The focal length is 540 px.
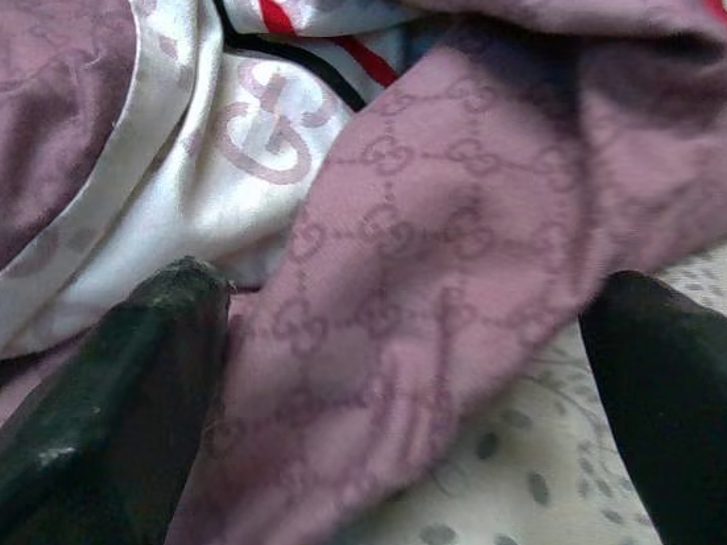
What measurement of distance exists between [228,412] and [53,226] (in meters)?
0.052

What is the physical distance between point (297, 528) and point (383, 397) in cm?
2.6

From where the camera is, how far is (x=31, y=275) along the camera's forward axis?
10.7 cm

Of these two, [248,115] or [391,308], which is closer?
[391,308]

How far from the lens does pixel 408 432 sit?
88 mm

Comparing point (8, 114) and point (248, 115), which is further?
point (248, 115)

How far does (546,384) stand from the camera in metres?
0.154

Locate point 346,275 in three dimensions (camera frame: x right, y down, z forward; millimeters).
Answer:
(-3, 0, 95)

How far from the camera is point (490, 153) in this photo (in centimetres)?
9.7

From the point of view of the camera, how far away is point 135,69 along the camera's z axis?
113 millimetres

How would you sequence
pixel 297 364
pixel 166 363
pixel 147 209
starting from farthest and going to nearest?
1. pixel 147 209
2. pixel 297 364
3. pixel 166 363

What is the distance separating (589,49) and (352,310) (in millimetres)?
58

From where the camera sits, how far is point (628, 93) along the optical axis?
3.34 inches

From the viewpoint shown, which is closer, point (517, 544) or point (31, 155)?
point (31, 155)

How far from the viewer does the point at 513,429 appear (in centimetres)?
14.7

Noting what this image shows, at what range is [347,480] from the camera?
0.090m

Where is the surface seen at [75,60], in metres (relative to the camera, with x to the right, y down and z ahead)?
(-0.058, -0.043, 0.107)

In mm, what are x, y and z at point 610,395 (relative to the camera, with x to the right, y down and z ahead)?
(42, 21, 91)

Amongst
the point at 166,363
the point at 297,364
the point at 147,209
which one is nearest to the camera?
the point at 166,363

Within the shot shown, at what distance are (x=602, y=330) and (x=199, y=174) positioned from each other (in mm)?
92

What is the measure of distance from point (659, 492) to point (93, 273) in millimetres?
109

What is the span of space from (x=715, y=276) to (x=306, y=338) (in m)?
0.149

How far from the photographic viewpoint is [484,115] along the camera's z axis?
0.101 m
